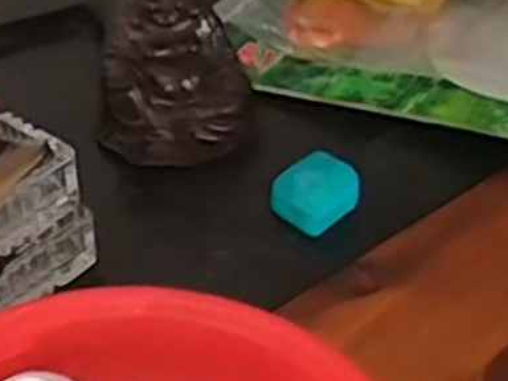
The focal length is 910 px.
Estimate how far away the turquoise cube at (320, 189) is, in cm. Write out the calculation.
Opposite edges: (280, 219), (350, 164)
Physical span ≈ 5.0 cm
Span in the image = √((350 - 280)² + (219 - 164)²) = 89 px
Distance from the camera = focal length · physical span / span in the image = 910 · 5.0 / 89 = 51.1 cm
